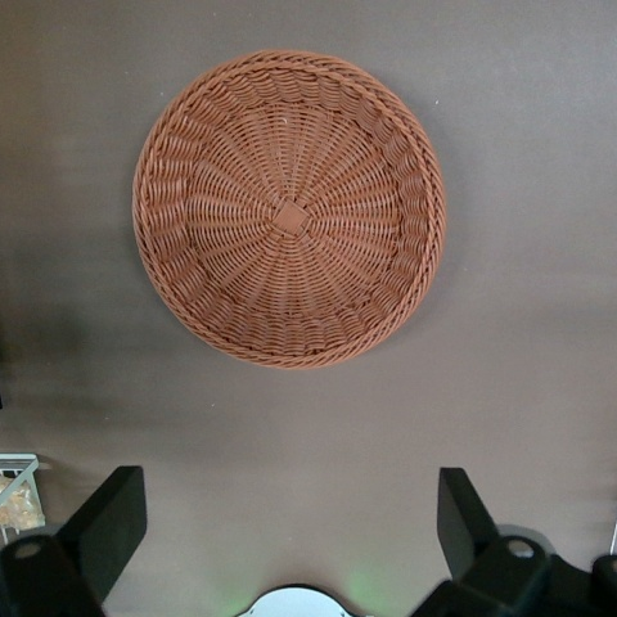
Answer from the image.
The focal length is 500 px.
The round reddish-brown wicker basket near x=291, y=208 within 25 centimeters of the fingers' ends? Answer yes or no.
no

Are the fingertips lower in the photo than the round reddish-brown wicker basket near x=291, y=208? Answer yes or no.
yes

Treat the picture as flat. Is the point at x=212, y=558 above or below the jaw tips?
below

